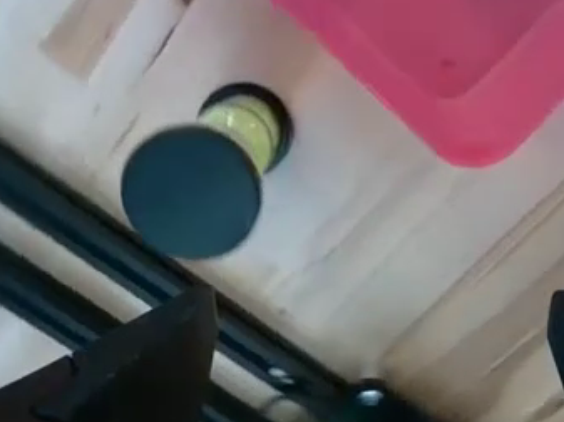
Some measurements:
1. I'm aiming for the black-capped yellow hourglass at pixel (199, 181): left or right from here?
Left.
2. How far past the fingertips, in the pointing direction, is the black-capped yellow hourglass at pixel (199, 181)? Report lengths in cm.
7.0 cm.
